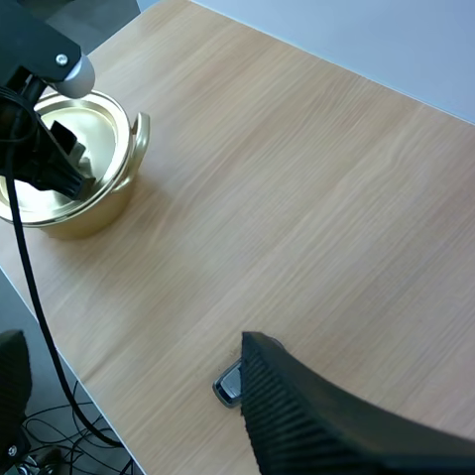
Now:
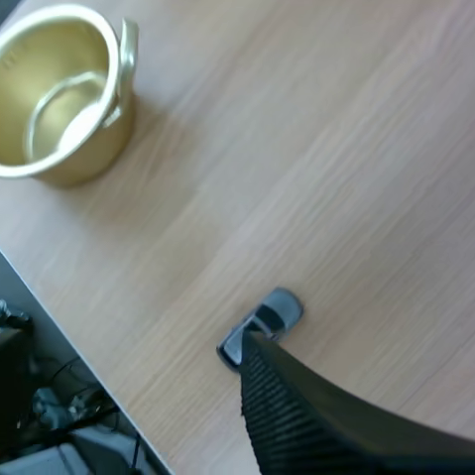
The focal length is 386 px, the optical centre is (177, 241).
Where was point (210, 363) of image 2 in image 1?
[206, 399]
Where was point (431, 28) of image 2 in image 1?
[387, 146]
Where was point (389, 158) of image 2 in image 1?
[356, 239]
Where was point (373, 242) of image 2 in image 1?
[343, 304]
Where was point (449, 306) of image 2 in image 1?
[402, 359]
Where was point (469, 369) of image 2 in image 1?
[418, 411]
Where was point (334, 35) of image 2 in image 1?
[316, 141]
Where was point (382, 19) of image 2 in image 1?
[351, 134]
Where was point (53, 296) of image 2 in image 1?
[62, 331]
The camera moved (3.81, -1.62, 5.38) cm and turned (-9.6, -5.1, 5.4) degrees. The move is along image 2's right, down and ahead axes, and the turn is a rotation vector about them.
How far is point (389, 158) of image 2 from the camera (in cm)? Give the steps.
Same point in image 1: (356, 239)
Lens distortion: small
Corrected for the turn = (356, 239) rotated by (9.6, 5.1, -5.4) degrees = (399, 152)
Parallax in x = 399 - 389 = 10 px
Pixels from centre = 399 - 177 = 222 px
Depth = (focal length * move right - pixels from centre * move ahead) / parallax = (386 * 3.81 - 222 * 5.38) / 10 = (1470.66 - 1194.36) / 10 = 276.3 / 10 = 27.6 cm
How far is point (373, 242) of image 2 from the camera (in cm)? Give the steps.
Same point in image 1: (343, 304)
Lens distortion: small
Corrected for the turn = (343, 304) rotated by (9.6, 5.1, -5.4) degrees = (386, 222)
Parallax in y = 222 - 242 = -20 px
Pixels from centre = 222 - 241 = -19 px
Depth = (focal length * move down - pixels from centre * move ahead) / parallax = (386 * (-1.62) - (-19) * 5.38) / (-20) = (-625.32 - (-102.22)) / (-20) = -523.1 / (-20) = 26.2 cm
